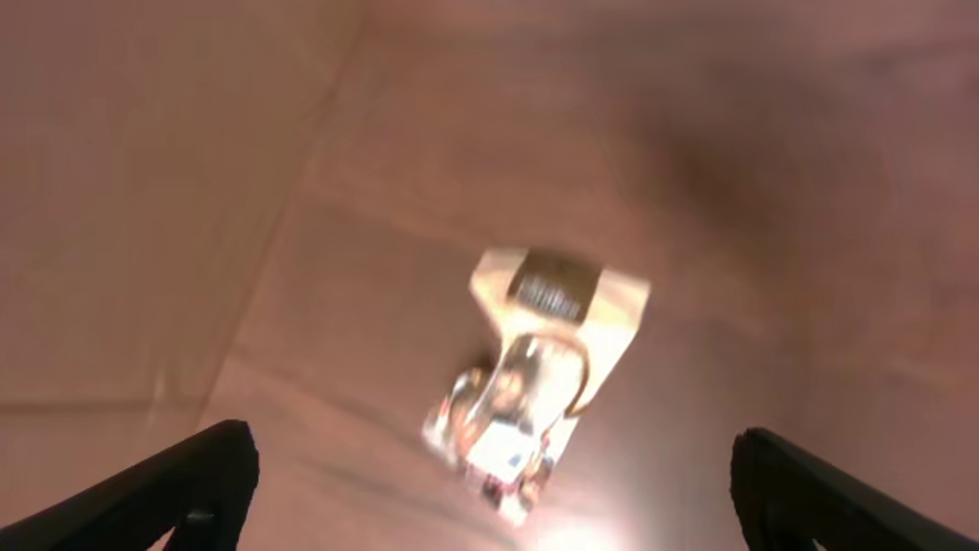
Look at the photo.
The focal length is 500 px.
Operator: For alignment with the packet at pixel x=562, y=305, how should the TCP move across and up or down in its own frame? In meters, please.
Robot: right: 0.06 meters and down: 0.14 meters
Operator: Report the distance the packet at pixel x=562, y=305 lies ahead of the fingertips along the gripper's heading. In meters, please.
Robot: 0.30 meters
